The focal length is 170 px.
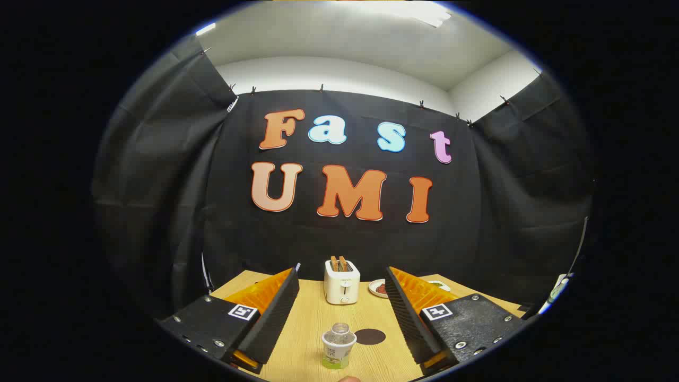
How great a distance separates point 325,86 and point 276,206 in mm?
1103

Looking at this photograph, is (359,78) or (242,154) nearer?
(242,154)

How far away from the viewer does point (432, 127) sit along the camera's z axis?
3.555ft

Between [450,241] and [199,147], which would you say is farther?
[450,241]

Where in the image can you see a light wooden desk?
(311,328)

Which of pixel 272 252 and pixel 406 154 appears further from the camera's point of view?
pixel 406 154

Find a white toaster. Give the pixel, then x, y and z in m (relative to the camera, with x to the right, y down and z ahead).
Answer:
(342, 282), at (-0.003, 0.331, 0.530)

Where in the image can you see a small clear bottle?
(338, 345)

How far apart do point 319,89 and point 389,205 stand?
42.02 inches

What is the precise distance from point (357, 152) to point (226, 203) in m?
0.826

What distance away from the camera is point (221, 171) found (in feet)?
2.785

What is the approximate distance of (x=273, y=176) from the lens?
0.891 meters

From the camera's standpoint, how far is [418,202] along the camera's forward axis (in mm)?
951

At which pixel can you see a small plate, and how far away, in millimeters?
(378, 287), 677 millimeters

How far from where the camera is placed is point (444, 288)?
0.627 meters

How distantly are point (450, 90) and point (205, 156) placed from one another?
10.656 feet

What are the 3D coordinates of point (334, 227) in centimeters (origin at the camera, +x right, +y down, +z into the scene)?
(-4.8, 17.1, 86.9)

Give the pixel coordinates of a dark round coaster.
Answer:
(370, 336)

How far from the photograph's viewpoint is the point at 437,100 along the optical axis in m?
1.712

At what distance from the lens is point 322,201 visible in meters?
0.880

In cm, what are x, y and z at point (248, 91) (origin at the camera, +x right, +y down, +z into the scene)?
(-82.5, -105.7, 105.4)

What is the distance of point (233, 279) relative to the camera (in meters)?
0.605
